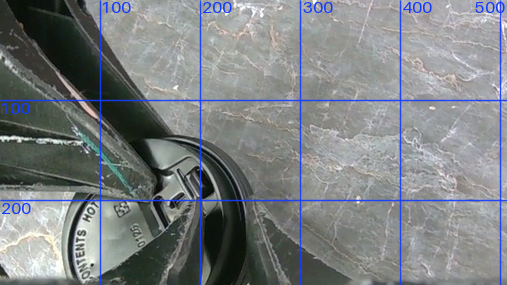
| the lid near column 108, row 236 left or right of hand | left |
